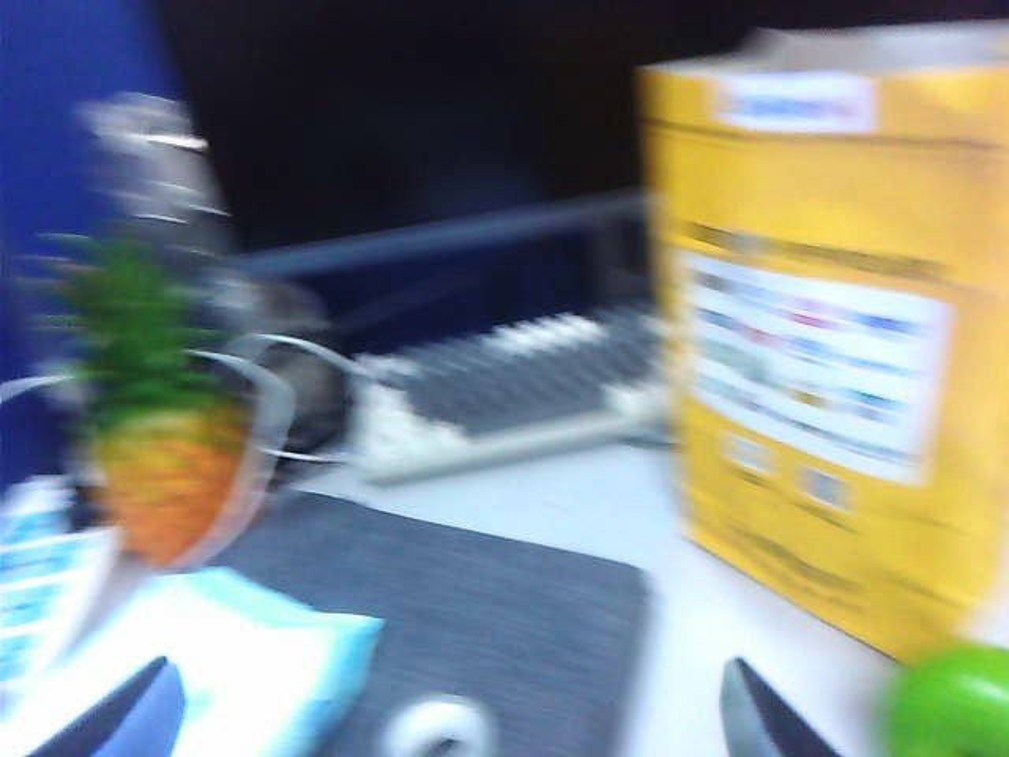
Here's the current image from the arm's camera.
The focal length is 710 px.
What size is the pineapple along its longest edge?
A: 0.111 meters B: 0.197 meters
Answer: B
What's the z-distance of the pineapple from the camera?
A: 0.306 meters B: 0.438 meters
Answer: B
